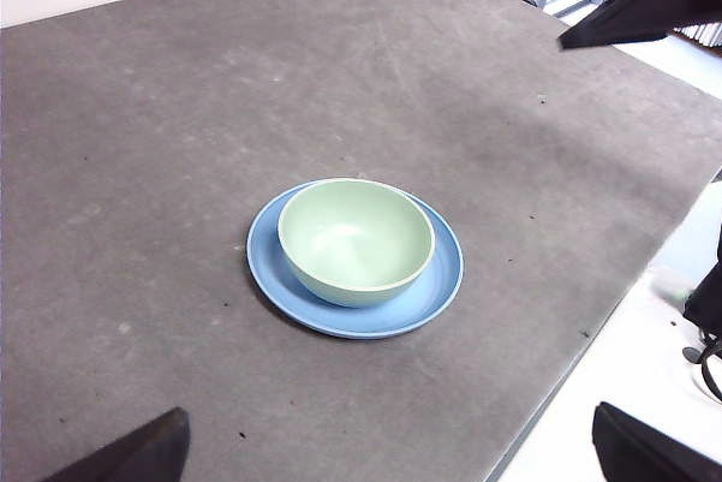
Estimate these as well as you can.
Question: Distance from the end of the fingers to the blue plate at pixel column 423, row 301, please. Report lengths in cm.
Answer: Approx. 37.6 cm

Question: What distance along the pointing axis separates the jaws from the bowl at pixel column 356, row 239? Report lengths in cm.
Answer: Approx. 40.9 cm

Question: Which way is the bowl from the fingertips, left or right, and how far? Report lengths in cm.
Answer: 3.8 cm left

